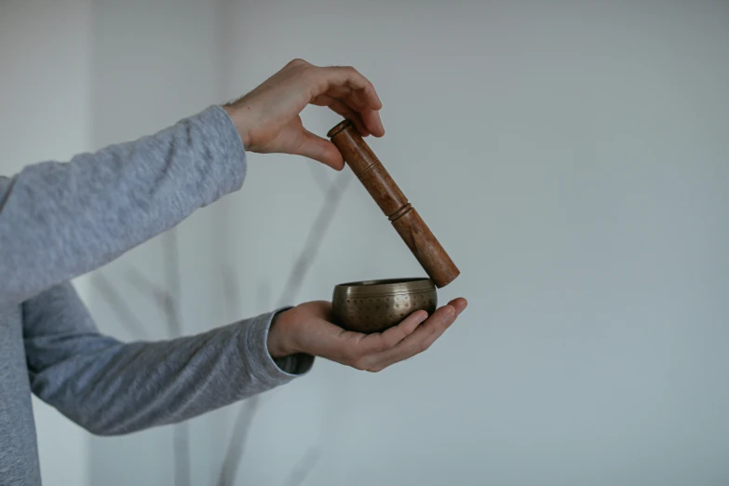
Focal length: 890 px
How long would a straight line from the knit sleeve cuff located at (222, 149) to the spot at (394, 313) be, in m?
Just about 0.278 m.
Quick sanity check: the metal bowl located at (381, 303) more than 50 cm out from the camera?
yes
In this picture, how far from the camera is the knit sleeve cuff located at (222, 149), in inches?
Roughly 32.4 in.
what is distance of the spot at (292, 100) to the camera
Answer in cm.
That's 90.6 cm.
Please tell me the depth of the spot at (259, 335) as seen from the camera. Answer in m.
Depth: 1.021 m.
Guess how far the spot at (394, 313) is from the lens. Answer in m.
It's 0.974 m away.
